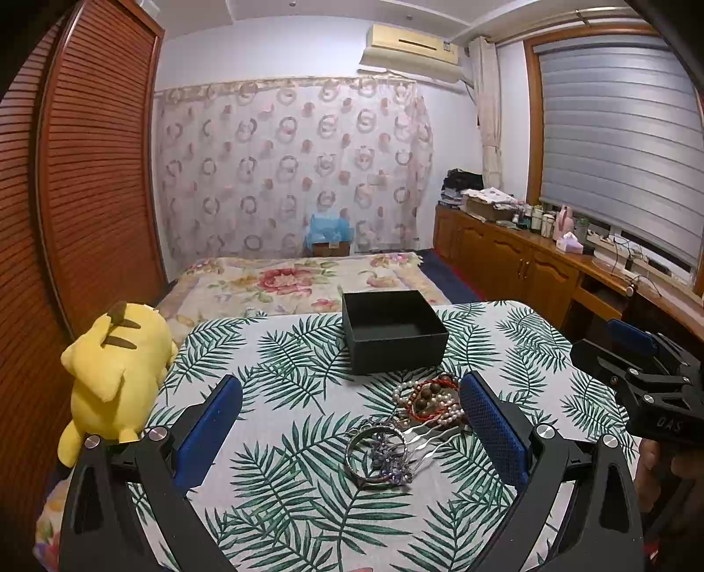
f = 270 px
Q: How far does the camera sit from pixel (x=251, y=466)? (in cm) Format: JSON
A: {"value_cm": 22.0}
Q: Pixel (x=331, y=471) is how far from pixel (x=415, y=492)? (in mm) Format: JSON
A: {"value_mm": 83}
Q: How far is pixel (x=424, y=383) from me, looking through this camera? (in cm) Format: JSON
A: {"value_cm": 29.8}
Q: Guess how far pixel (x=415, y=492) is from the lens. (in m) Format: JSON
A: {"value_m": 0.202}
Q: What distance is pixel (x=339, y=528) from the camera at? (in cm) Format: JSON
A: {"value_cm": 17.0}
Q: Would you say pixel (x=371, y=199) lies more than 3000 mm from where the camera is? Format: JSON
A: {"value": false}
